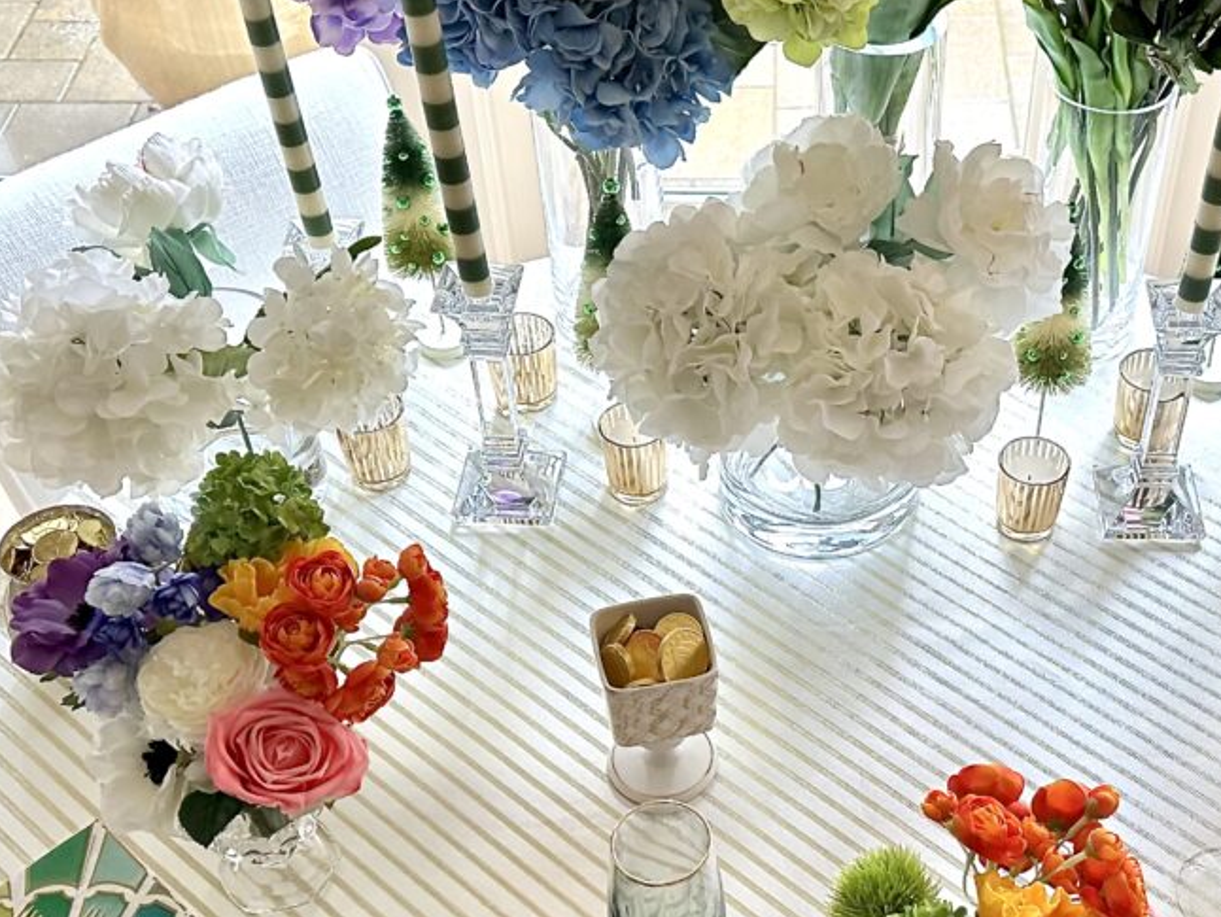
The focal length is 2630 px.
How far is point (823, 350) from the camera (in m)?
1.435
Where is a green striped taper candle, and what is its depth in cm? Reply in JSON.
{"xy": [433, 74], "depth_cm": 153.5}
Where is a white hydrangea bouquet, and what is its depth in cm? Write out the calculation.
Position in the image: (836, 305)
Opposite edges: (596, 363), (1068, 250)
Span in the image = √((1068 - 596)² + (363 - 250)²) = 485 px
Actual span ≈ 26.7 cm
Distance = focal length × actual span / span in the image = 2630 × 26.7 / 485 = 144.8 cm
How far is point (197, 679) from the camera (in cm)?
137.3
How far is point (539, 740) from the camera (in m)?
1.622
